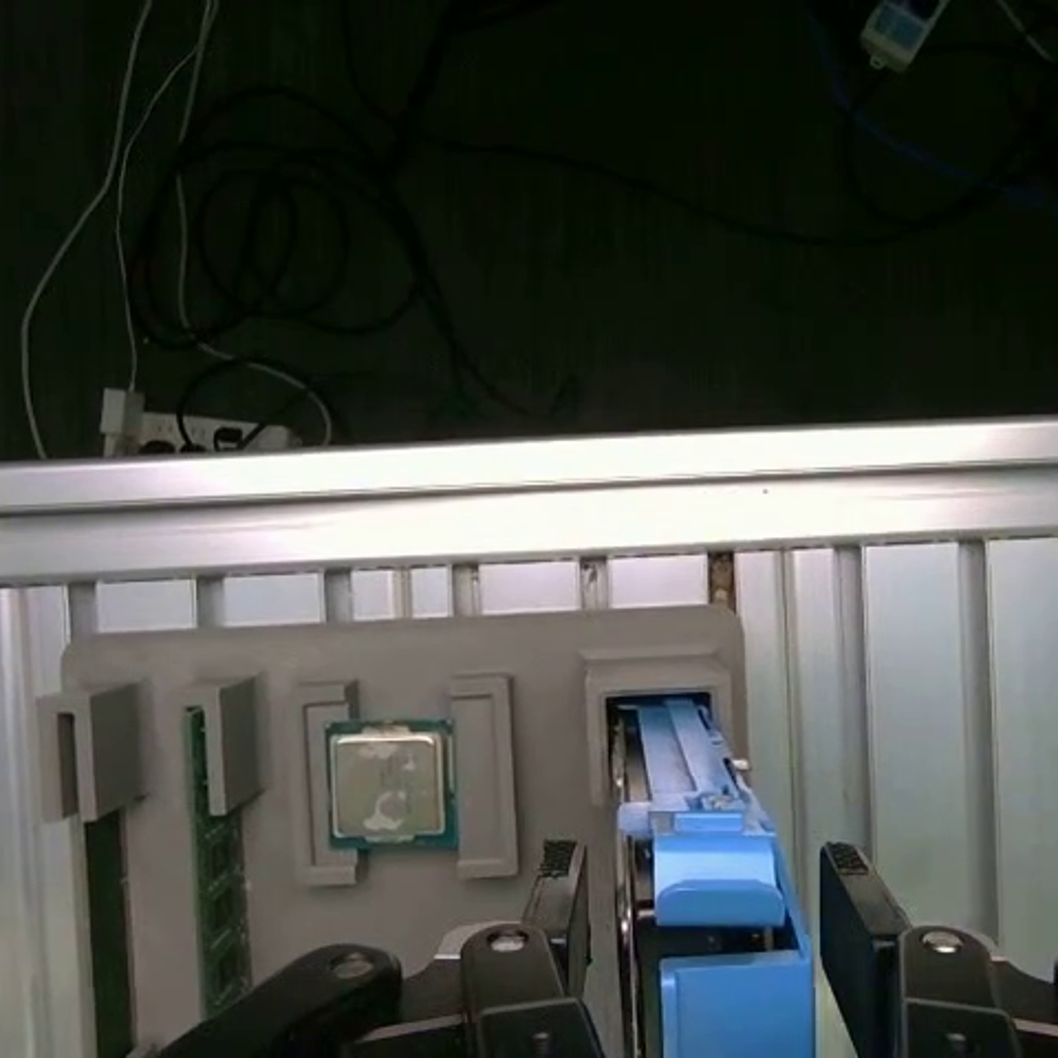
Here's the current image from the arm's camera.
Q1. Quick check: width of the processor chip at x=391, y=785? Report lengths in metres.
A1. about 0.036 m

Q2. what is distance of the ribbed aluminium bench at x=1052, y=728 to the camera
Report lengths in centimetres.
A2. about 27.7 cm

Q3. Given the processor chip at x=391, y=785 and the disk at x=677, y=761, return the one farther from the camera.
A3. the processor chip

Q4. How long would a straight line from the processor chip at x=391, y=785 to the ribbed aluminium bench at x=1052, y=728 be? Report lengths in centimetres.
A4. about 20.5 cm

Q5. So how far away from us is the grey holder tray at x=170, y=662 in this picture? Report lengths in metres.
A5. about 0.261 m

